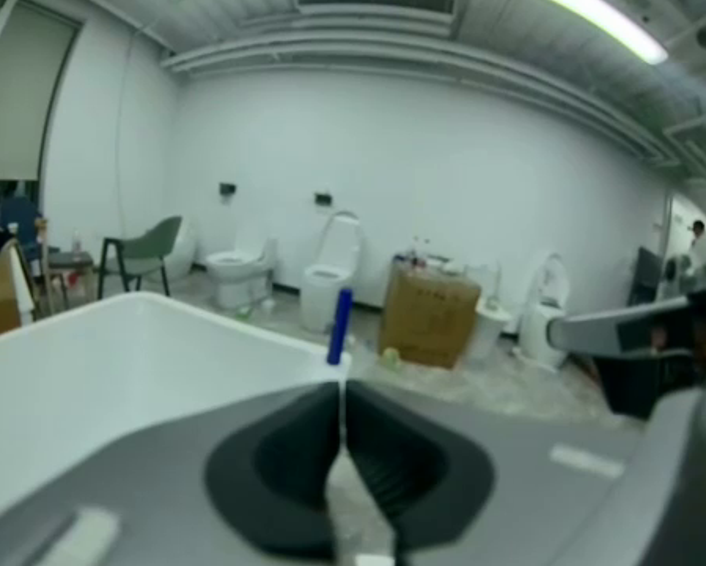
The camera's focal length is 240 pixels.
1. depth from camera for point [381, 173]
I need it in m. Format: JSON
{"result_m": 2.12}
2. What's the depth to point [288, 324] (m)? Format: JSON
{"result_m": 1.86}
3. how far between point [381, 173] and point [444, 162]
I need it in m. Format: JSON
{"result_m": 0.61}
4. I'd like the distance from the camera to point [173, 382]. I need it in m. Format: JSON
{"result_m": 0.61}
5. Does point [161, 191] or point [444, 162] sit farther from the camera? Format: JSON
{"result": "point [161, 191]"}
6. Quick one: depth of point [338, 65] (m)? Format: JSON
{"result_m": 1.82}
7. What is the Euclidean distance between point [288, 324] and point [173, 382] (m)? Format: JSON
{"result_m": 1.25}
